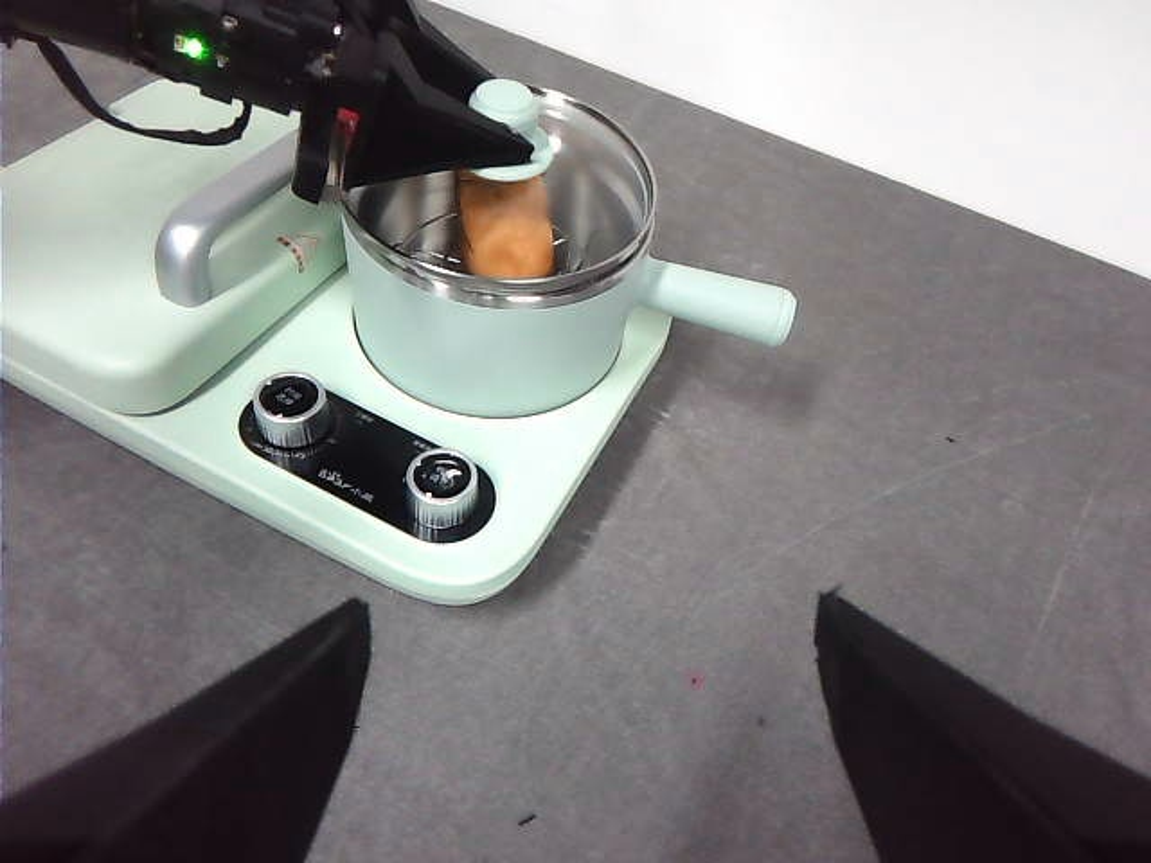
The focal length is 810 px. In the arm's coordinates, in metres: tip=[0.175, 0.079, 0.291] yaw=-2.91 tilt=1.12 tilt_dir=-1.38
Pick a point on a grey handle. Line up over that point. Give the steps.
Grey handle: at (193, 225)
Going straight down, the gripper lands: below the image
Offset right in the image: about -0.175 m
Offset up in the image: about 0.262 m
Image right, in the arm's axes = (cos(yaw), sin(yaw)) = (cos(-2.91), sin(-2.91)) = (-0.973, -0.230)
Image up, in the arm's axes = (-sin(yaw), cos(yaw)) = (0.230, -0.973)
Move = offset right * image right + offset up * image up = -0.175 * (-0.973, -0.230) + 0.262 * (0.230, -0.973) = (0.231, -0.215) m
Target = tip + move = (0.175, 0.079) + (0.231, -0.215) = (0.406, -0.136) m
Length of the move = sqrt(0.231^2 + (-0.215)^2) = 0.316 m
Lined up before moving (within 0.02 m)? 0.316 >= 0.02, so no
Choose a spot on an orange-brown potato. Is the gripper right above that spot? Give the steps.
Orange-brown potato: at (506, 216)
Going straight down, the gripper lands: below the image
Offset right in the image: about -0.033 m
Offset up in the image: about 0.286 m
Image right, in the arm's axes = (cos(yaw), sin(yaw)) = (cos(-2.91), sin(-2.91)) = (-0.973, -0.230)
Image up, in the arm's axes = (-sin(yaw), cos(yaw)) = (0.230, -0.973)
Move = offset right * image right + offset up * image up = -0.033 * (-0.973, -0.230) + 0.286 * (0.230, -0.973) = (0.098, -0.271) m
Target = tip + move = (0.175, 0.079) + (0.098, -0.271) = (0.273, -0.192) m
Length of the move = sqrt(0.098^2 + (-0.271)^2) = 0.288 m
Lined up (within 0.02 m)? 0.288 >= 0.02, so no
